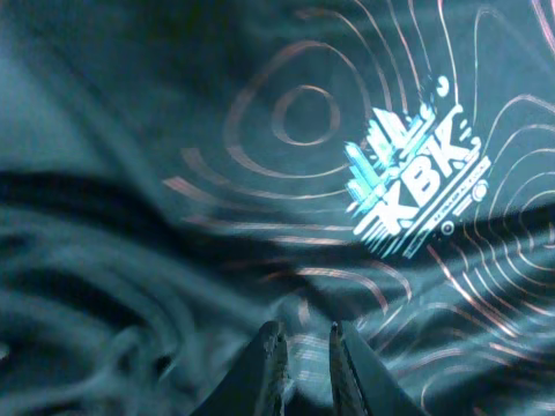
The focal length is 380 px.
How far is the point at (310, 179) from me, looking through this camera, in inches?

6.6 inches

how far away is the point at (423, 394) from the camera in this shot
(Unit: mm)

205 millimetres

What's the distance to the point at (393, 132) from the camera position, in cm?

16.4 centimetres

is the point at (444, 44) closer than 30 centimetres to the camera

yes

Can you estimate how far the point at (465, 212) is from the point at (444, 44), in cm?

7.9 centimetres

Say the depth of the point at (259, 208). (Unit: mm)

168 millimetres

